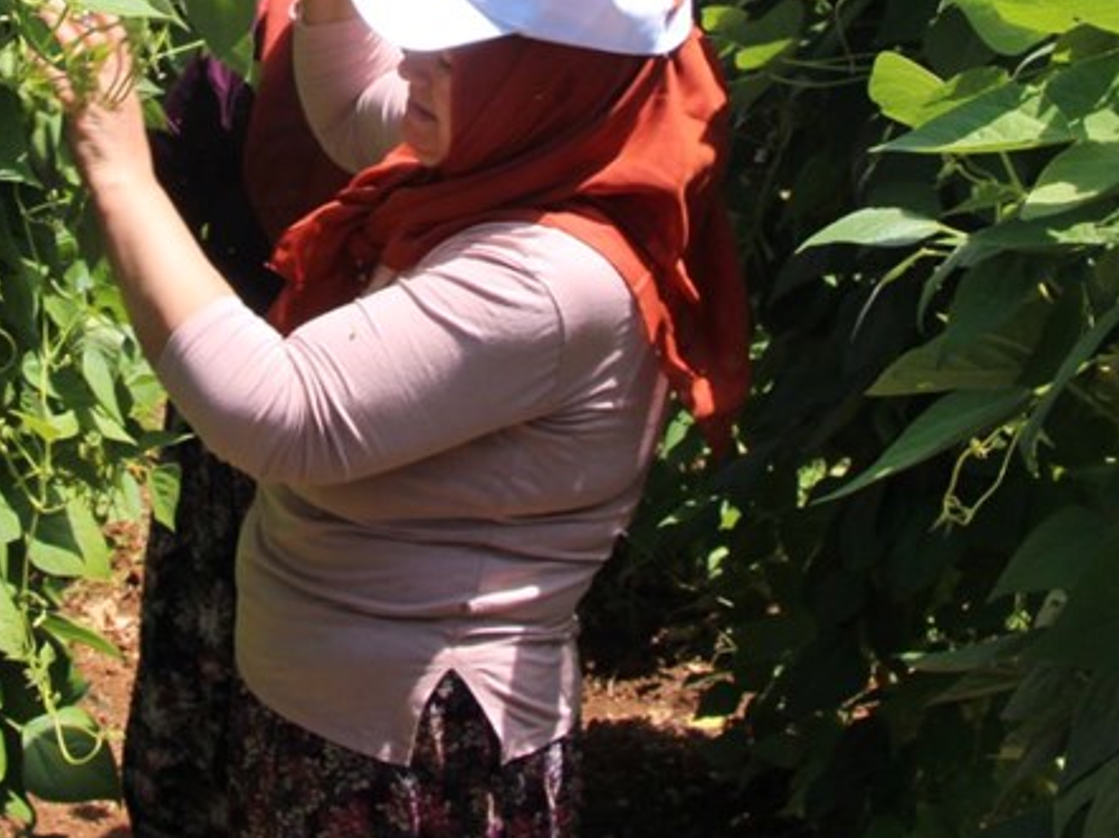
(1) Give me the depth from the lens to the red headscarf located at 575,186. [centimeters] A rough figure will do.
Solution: It's roughly 235 centimeters from the lens.
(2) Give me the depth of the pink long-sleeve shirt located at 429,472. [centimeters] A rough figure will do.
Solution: It's roughly 236 centimeters from the lens.
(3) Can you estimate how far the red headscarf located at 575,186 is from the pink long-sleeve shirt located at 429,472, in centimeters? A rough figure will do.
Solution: Looks like 23 centimeters.
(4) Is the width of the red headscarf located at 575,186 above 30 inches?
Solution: no
